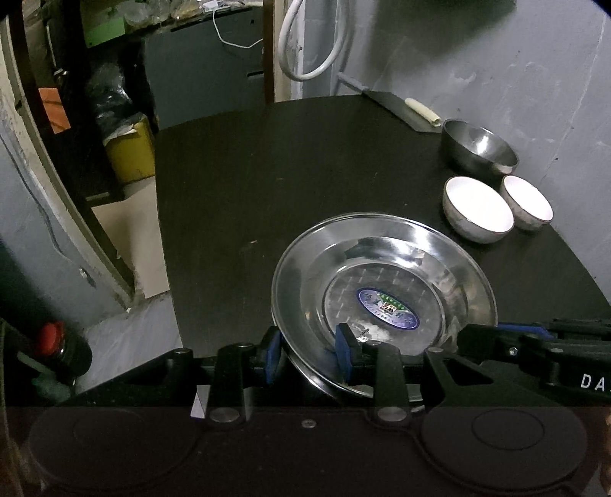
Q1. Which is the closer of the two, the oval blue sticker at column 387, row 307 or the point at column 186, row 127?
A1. the oval blue sticker at column 387, row 307

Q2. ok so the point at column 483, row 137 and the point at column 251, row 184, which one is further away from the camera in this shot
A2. the point at column 483, row 137

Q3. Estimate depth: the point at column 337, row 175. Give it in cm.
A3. 32.7 cm

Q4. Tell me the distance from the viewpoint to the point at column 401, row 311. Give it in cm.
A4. 19.5 cm

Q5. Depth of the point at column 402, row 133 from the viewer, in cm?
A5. 41.0 cm

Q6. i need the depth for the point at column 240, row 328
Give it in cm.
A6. 20.9 cm

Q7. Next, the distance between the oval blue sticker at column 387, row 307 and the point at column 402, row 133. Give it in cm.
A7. 33.7 cm

